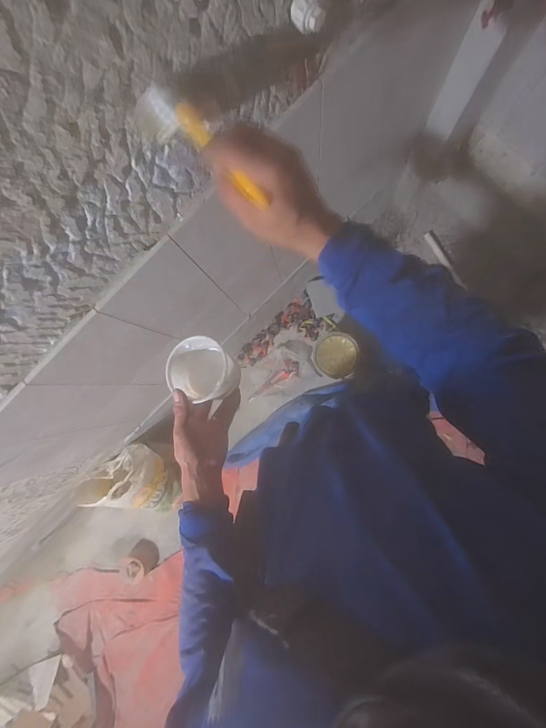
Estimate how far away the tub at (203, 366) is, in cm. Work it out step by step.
Opposite edges: (165, 370), (239, 370)
Physical size ≈ 11.3 cm
Size in pixels = 239 − 165 = 74 px
Focal length ≈ 350 px
Distance = focal length × physical size / size in pixels = 350 × 11.3 / 74 = 53.4 cm
